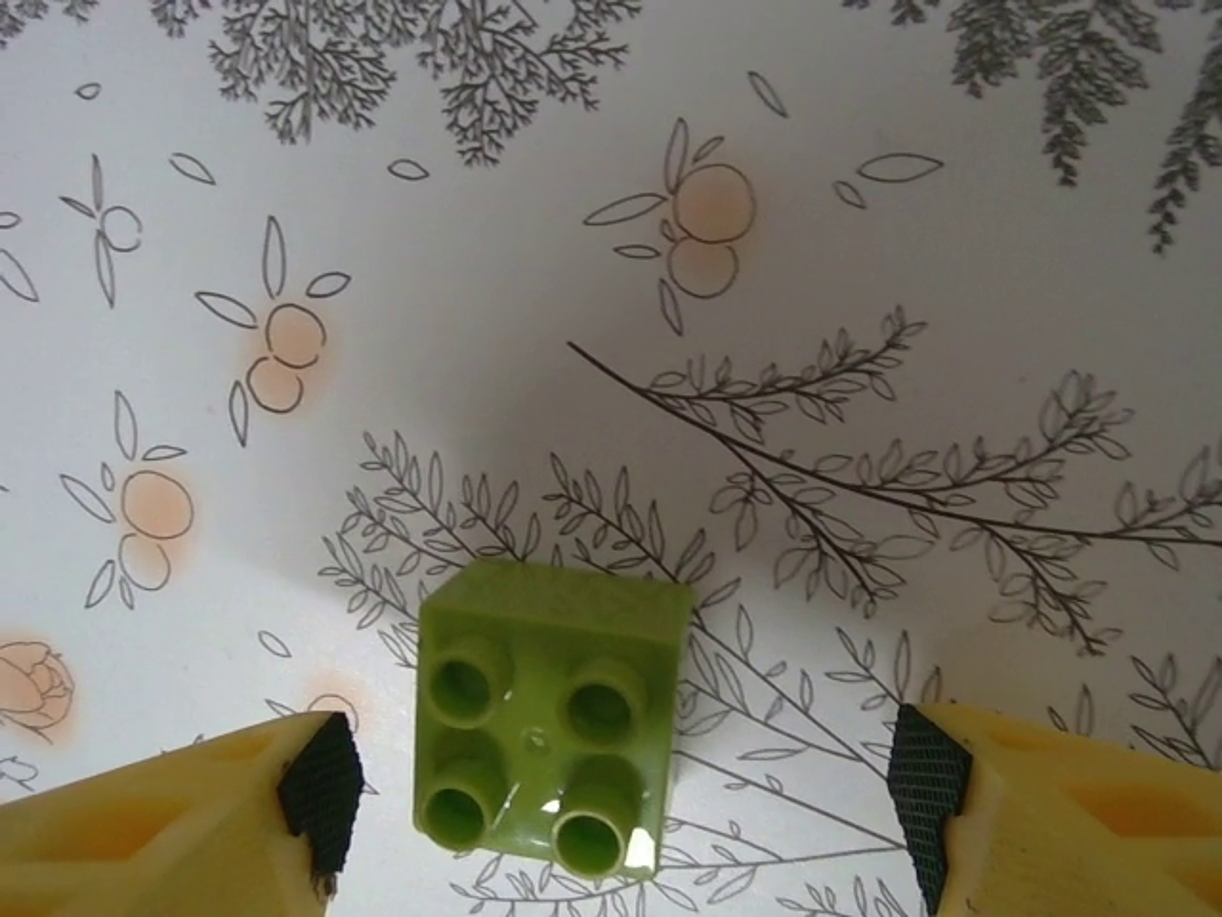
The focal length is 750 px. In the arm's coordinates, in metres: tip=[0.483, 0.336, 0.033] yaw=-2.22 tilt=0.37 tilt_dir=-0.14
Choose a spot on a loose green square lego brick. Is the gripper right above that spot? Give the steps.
Loose green square lego brick: pixel (556, 717)
Where the gripper would land: (626, 742)
Error right in the picture: about -0.007 m
Error up in the picture: about 0.007 m
Picture right, in the arm's axes = (cos(yaw), sin(yaw)) = (cos(-2.22), sin(-2.22)) = (-0.605, -0.797)
Picture up, in the arm's axes = (-sin(yaw), cos(yaw)) = (0.797, -0.605)
Move = error right * picture right + error up * picture up = -0.007 * (-0.605, -0.797) + 0.007 * (0.797, -0.605) = (0.010, 0.001) m
Target = tip + move = (0.483, 0.336) + (0.010, 0.001) = (0.493, 0.337) m
Length of the move = sqrt(0.010^2 + 0.001^2) = 0.010 m
Lined up (within 0.02 m)? 0.010 < 0.02, so yes
